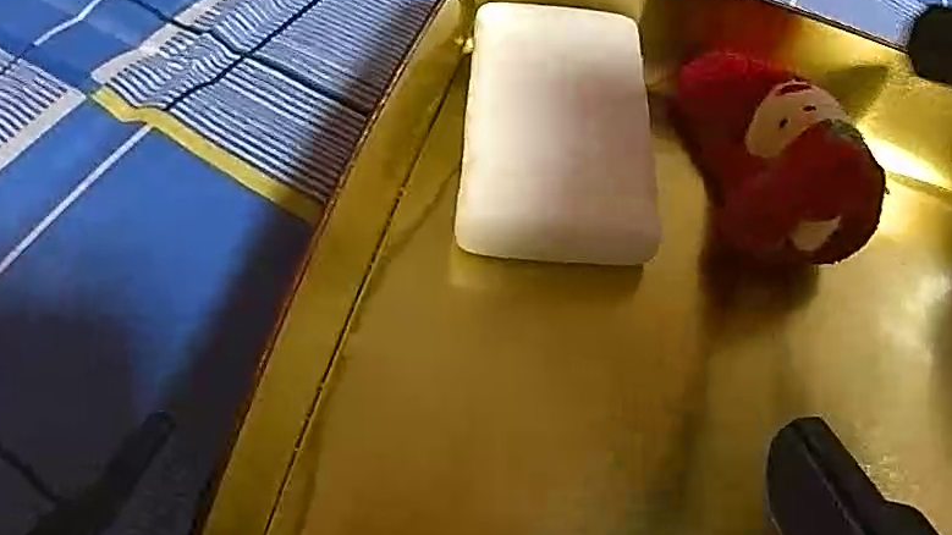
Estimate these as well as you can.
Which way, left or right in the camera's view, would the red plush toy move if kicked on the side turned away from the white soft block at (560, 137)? left
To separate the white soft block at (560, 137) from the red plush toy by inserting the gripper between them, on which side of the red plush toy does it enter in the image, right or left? left
